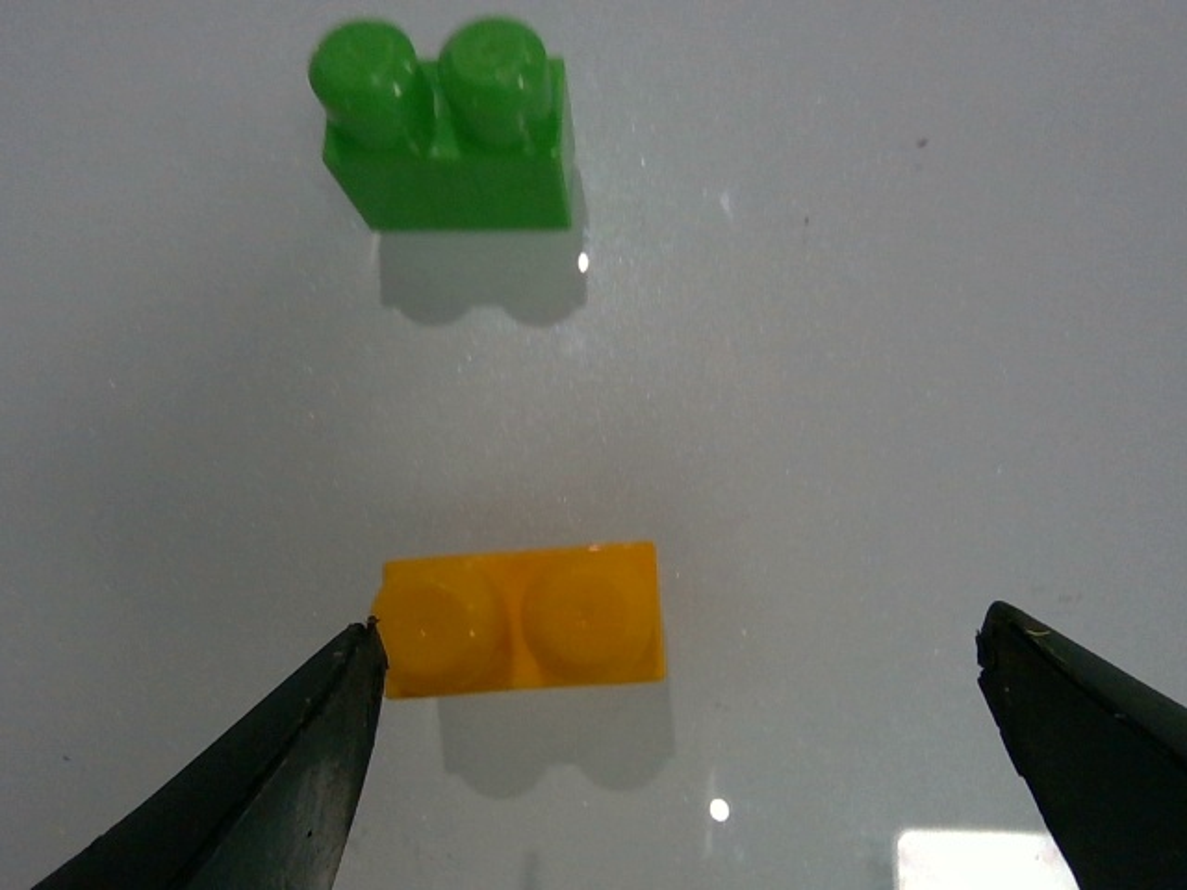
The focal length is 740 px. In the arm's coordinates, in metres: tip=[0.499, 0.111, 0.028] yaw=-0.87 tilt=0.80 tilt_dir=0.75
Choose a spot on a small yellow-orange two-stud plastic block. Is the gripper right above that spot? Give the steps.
Small yellow-orange two-stud plastic block: pixel (523, 622)
Where the gripper would land: (644, 629)
Gap right in the picture ≈ -0.025 m
Gap up in the picture ≈ 0.001 m
Picture right, in the arm's axes = (cos(yaw), sin(yaw)) = (cos(-0.87), sin(-0.87)) = (0.645, -0.764)
Picture up, in the arm's axes = (-sin(yaw), cos(yaw)) = (0.764, 0.645)
Move = gap right × picture right + gap up × picture up = -0.025 × (0.645, -0.764) + 0.001 × (0.764, 0.645) = (-0.015, 0.020) m
Goal = tip + move = (0.499, 0.111) + (-0.015, 0.020) = (0.484, 0.131) m
Distance to move = √((-0.015)² + 0.020²) = 0.025 m
Lined up (within 0.02 m)? 0.025 ≥ 0.02, so no
